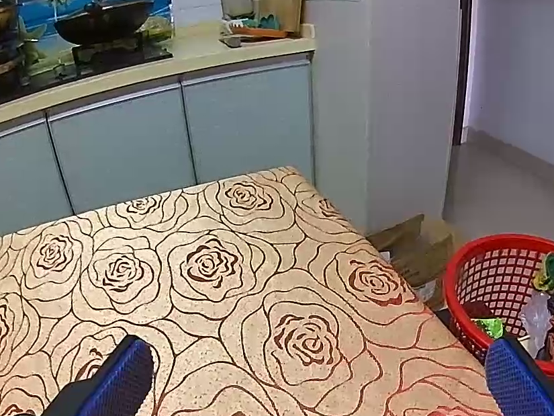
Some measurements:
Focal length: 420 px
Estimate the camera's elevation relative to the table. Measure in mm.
About 258 mm.

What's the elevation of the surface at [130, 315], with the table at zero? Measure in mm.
About 0 mm.

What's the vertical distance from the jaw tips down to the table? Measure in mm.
About 157 mm.

